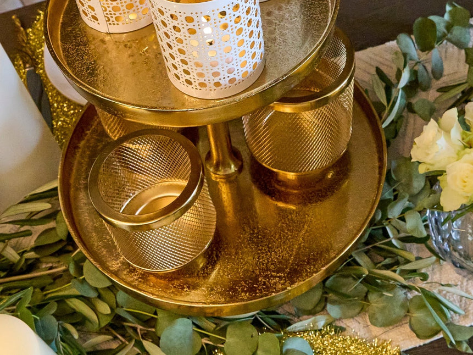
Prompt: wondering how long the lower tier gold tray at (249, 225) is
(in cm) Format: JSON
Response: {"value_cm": 28.9}

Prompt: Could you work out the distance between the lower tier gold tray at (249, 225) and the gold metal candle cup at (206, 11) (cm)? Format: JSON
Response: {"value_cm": 27.1}

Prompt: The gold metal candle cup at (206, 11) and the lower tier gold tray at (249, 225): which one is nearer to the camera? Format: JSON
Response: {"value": "gold metal candle cup"}

